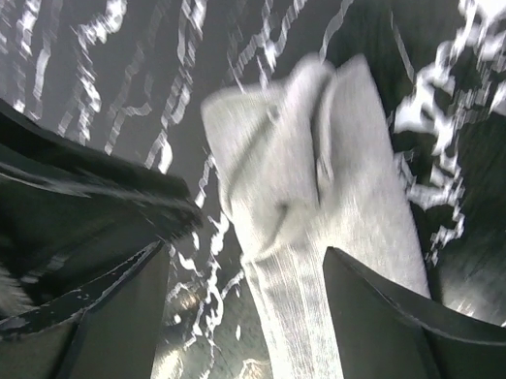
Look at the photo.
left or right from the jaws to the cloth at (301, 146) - Right.
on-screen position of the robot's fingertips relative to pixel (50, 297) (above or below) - Above.
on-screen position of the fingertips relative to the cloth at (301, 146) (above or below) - Below.
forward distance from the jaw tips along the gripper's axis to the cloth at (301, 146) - 5 cm.
